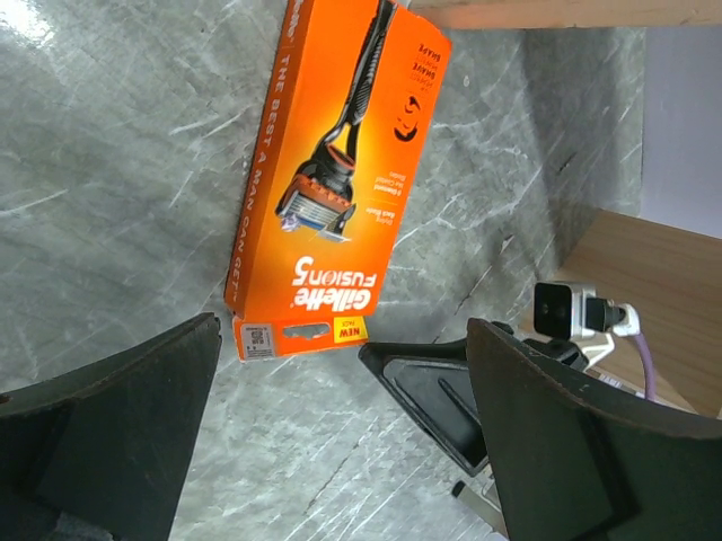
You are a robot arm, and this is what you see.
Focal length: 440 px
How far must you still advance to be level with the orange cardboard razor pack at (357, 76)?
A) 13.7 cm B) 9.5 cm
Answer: A)
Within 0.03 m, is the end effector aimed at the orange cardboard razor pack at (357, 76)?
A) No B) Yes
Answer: B)
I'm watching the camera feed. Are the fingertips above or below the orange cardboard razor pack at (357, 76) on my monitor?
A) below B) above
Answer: A)
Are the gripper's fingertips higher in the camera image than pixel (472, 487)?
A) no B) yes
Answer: B)
